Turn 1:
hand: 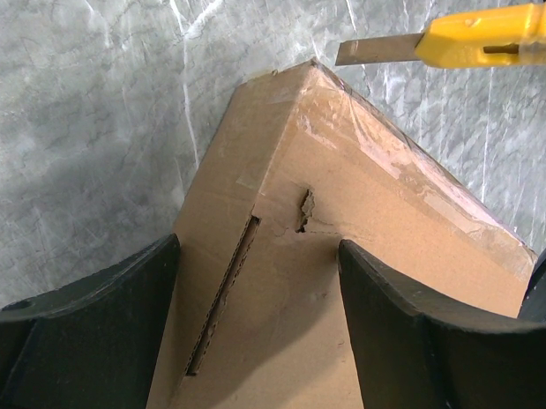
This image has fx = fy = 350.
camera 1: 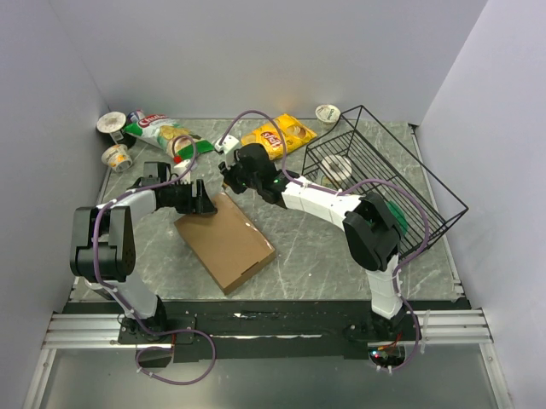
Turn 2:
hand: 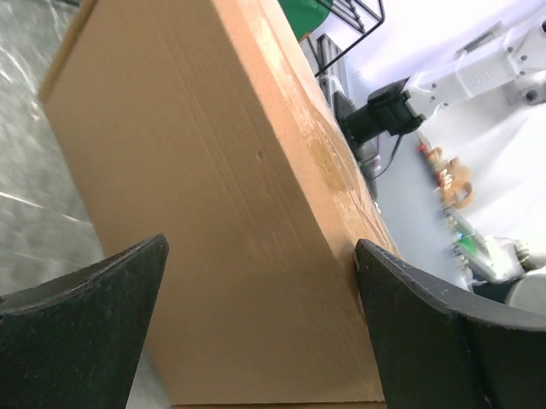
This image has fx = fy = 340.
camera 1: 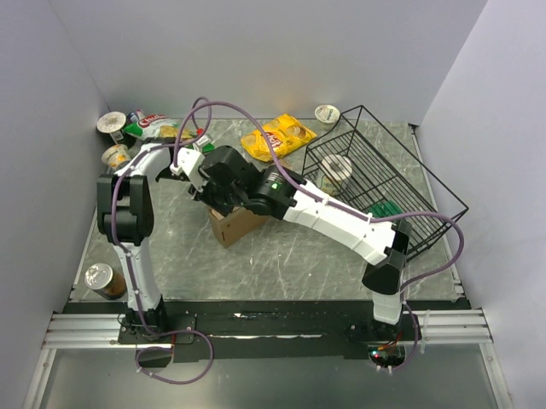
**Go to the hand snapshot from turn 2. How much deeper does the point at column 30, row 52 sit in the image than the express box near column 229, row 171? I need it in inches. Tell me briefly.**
The point at column 30, row 52 sits 4.4 inches further back.

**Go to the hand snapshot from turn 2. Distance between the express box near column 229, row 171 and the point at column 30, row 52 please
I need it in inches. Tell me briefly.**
Straight line: 9.3 inches.

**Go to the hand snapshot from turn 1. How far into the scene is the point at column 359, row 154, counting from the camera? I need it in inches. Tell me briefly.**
It's about 5.7 inches away.

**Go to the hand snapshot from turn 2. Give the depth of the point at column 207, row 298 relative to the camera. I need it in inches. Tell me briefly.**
The depth is 7.7 inches.

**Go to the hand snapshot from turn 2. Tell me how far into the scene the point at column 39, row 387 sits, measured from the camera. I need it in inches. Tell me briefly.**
It's 2.8 inches away.

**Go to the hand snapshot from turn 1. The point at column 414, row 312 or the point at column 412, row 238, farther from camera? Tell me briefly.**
I think the point at column 412, row 238.

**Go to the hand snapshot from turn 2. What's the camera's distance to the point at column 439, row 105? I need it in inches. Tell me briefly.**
The point at column 439, row 105 sits about 20.2 inches away.

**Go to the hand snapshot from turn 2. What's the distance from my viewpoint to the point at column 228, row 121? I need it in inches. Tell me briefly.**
Maybe 6.0 inches.

